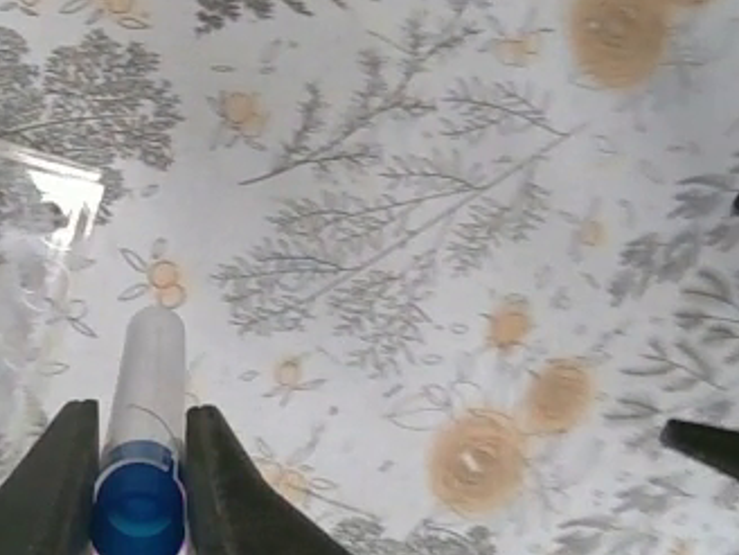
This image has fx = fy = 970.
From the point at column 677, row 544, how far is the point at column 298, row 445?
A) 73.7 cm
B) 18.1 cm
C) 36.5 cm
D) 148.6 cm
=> B
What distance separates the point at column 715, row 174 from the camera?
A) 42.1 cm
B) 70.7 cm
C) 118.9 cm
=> A
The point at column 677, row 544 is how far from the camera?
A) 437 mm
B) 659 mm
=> A
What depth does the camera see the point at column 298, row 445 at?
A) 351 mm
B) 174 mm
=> A
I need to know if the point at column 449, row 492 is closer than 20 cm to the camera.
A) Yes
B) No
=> B
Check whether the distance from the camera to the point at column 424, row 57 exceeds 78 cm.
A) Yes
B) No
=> B
